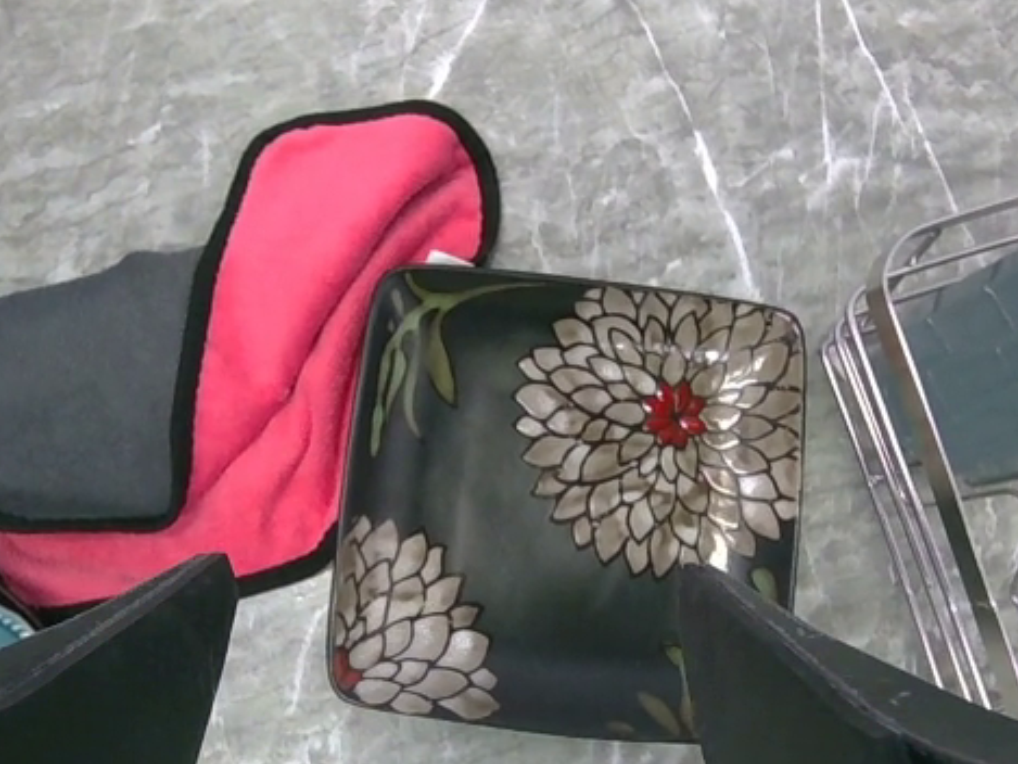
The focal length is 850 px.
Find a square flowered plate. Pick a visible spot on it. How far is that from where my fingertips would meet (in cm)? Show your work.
Where the fingertips would meet: at (453, 579), depth ≈ 14.9 cm
Square flowered plate: at (565, 439), depth ≈ 38.1 cm
Forward = object depth - fingertip depth = 38.1 - 14.9 = 23.2 cm
Right of the fingertips ≈ 4.1 cm
Down from the fingertips ≈ -3.5 cm
Straight-line distance = √(forward² + right² + down²) = √(23.2² + 4.1² + (-3.5)²) = 23.8 cm
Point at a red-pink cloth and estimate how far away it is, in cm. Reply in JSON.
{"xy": [344, 200], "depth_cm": 37.0}
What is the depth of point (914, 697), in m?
0.09
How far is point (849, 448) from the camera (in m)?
0.39
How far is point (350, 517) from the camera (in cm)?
35.7
